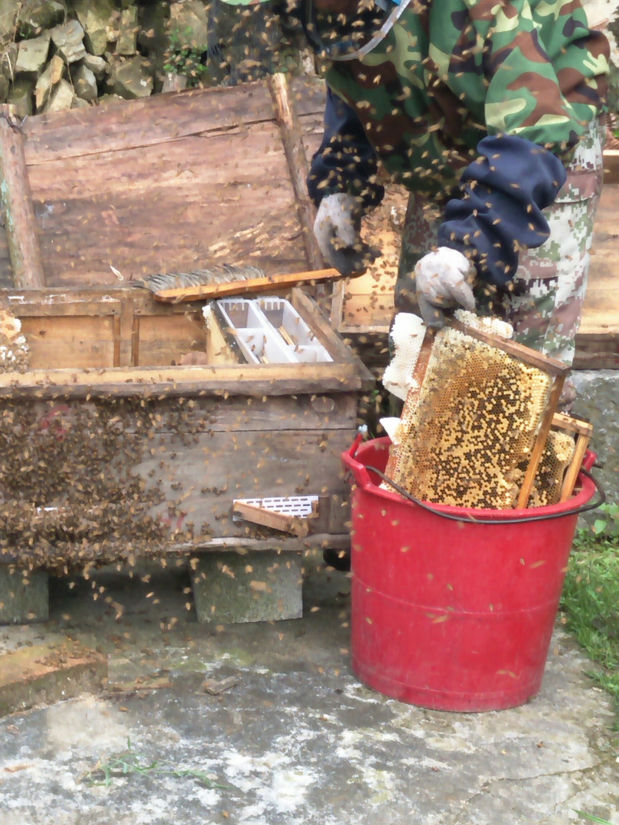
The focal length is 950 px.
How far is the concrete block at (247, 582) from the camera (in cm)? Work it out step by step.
Edges: (192, 588), (302, 585)
True span ~ 34.0 cm
Span in pixels = sqrt((302 - 192)**2 + (588 - 585)**2) = 110 px
Depth = focal length * true span / span in pixels = 950 * 34.0 / 110 = 293.6 cm
